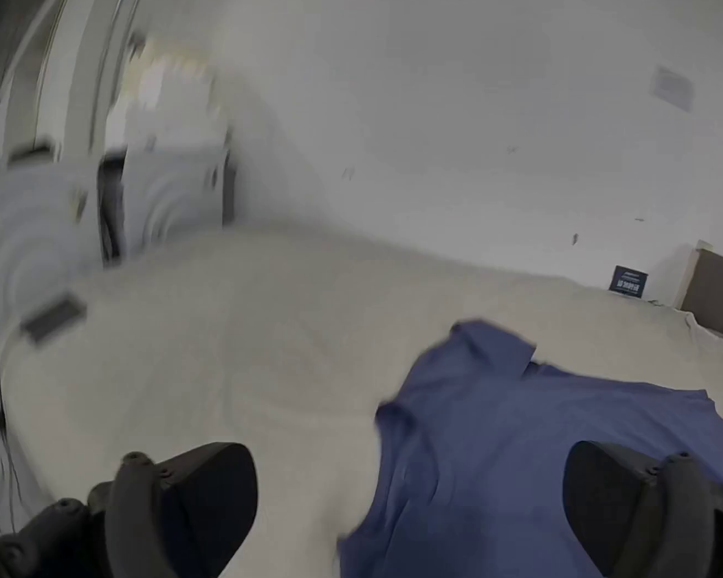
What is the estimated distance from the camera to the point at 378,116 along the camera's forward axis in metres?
1.16

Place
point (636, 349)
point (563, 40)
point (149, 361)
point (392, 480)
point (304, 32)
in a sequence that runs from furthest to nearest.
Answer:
point (304, 32) → point (563, 40) → point (636, 349) → point (149, 361) → point (392, 480)

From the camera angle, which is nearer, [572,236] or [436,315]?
[436,315]

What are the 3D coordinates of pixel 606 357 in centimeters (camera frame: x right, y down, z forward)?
(53.0, 15.1, 52.7)

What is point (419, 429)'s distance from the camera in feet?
1.18

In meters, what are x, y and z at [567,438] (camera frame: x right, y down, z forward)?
(0.280, 0.212, 0.334)

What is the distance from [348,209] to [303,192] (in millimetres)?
238

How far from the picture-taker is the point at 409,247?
1.29 meters

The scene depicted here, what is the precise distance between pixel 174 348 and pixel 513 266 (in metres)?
1.18

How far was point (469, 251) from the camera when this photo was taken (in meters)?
1.21

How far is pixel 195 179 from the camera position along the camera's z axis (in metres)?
1.19

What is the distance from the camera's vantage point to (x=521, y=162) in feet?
3.37

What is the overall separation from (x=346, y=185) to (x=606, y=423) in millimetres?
1244

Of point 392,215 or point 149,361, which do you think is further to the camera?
point 392,215

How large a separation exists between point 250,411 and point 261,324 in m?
0.23

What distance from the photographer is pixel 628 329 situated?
25.60 inches

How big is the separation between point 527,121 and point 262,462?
129.7 cm

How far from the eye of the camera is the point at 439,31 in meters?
0.95

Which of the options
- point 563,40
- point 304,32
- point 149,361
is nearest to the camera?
point 149,361

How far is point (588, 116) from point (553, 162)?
255 mm

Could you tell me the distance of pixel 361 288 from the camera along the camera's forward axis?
2.597 feet

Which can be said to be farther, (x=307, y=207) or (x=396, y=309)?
(x=307, y=207)

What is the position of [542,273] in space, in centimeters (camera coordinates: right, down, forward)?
(73.4, -6.6, 112.6)
